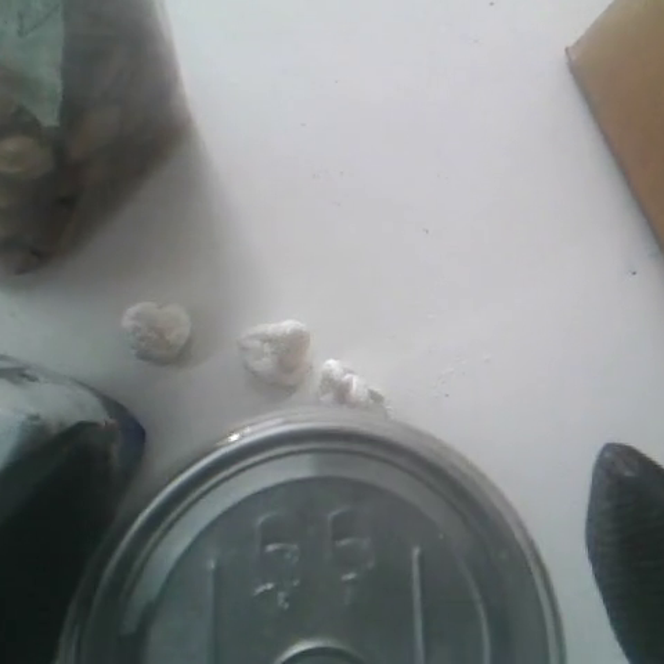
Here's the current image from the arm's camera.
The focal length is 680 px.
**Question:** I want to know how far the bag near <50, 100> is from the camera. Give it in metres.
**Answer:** Roughly 0.191 metres.

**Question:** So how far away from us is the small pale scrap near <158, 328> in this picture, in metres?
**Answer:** Roughly 0.219 metres.

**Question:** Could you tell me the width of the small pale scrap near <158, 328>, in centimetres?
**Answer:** Roughly 2.0 centimetres.

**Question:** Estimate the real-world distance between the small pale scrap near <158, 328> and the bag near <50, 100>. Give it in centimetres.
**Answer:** Roughly 7.4 centimetres.

